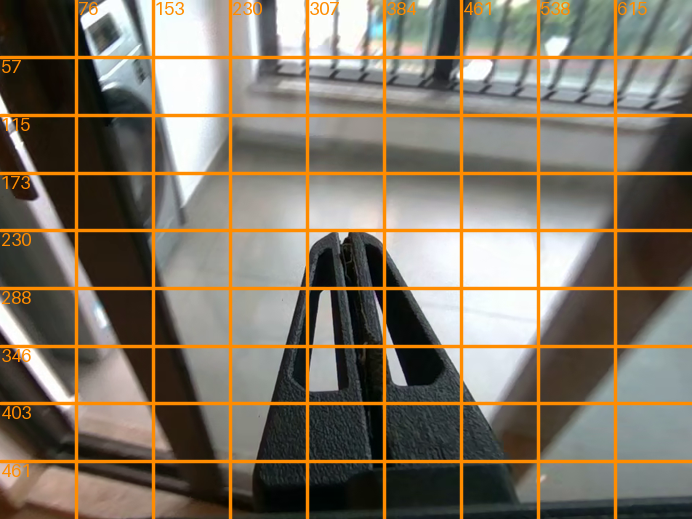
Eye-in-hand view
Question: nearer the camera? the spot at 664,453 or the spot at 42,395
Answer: spot at 42,395

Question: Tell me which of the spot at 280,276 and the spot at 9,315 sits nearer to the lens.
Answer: spot at 9,315

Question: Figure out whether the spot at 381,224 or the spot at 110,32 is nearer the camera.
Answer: spot at 110,32

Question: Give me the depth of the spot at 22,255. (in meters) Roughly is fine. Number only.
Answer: 1.02

